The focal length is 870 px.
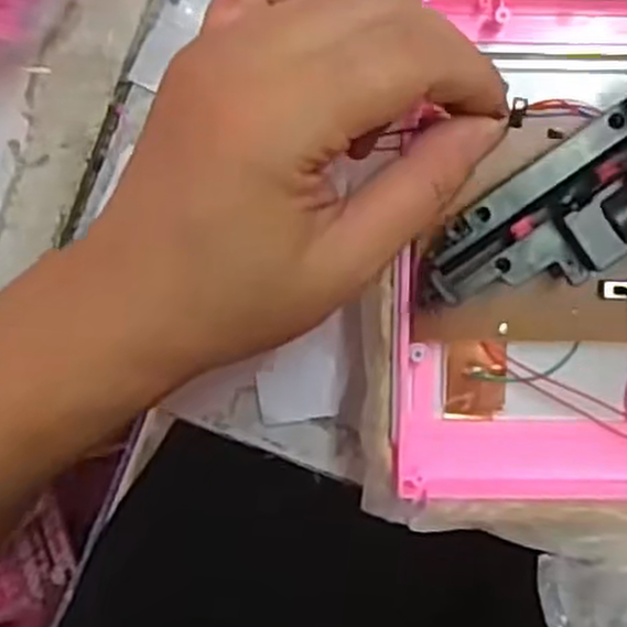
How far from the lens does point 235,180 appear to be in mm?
206

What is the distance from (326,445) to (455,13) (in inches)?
6.42

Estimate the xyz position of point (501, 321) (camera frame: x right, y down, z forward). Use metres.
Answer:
(0.062, 0.002, 0.281)

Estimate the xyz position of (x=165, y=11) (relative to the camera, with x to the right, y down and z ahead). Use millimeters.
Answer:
(-54, -112, 315)

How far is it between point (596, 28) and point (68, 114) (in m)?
0.189

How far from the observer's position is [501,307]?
279 mm

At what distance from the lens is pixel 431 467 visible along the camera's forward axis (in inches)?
11.82

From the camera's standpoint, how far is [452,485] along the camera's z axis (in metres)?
0.301

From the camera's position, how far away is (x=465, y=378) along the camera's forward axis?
0.292m

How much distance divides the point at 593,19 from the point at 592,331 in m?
0.104

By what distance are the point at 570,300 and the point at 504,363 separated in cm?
3.1

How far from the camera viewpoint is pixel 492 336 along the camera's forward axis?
28.3 cm

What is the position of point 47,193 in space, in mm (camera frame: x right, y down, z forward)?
(-93, -45, 321)

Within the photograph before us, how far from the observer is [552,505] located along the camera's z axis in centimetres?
28.9

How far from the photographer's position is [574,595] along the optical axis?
0.993ft

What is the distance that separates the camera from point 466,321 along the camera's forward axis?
28.3 centimetres

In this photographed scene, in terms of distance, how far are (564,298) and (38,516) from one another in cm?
69.3
